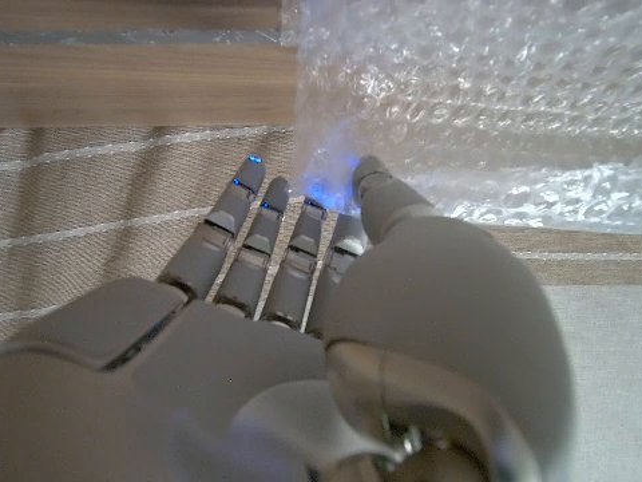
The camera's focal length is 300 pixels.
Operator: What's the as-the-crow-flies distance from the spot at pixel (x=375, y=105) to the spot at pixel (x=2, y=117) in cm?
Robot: Looks like 48.9 centimeters.
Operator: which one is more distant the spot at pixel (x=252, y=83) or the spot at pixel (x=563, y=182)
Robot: The spot at pixel (x=252, y=83) lies farther out.
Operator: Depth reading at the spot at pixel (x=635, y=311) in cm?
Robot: Roughly 63.2 centimeters.
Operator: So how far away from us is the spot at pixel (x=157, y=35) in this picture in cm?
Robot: It's 19.7 centimeters away.
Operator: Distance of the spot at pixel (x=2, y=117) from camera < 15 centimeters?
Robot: nope
